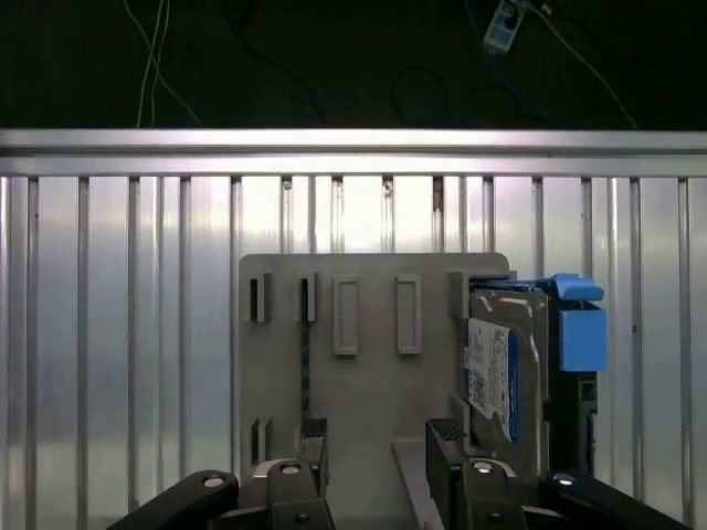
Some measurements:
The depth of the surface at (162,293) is 34.1 cm.
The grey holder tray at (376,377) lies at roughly 33.4 cm from the camera.
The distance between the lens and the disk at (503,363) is 24.0 cm.
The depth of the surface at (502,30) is 116.4 cm.
